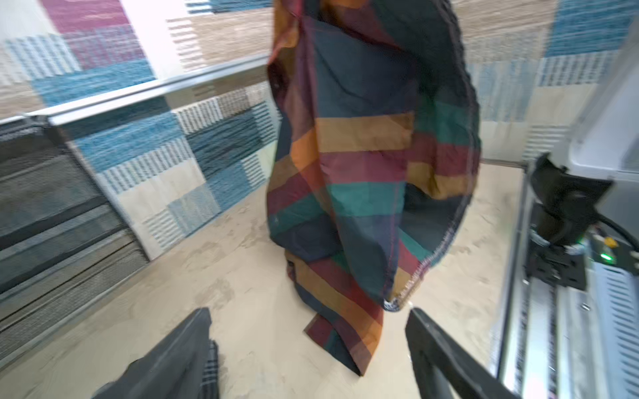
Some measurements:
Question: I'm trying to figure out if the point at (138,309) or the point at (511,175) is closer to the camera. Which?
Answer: The point at (138,309)

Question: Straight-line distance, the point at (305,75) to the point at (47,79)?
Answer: ~21.7 inches

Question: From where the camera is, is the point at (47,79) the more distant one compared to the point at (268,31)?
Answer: No

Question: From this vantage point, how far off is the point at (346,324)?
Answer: ~13.5 inches

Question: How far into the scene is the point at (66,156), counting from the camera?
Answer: ~19.0 inches

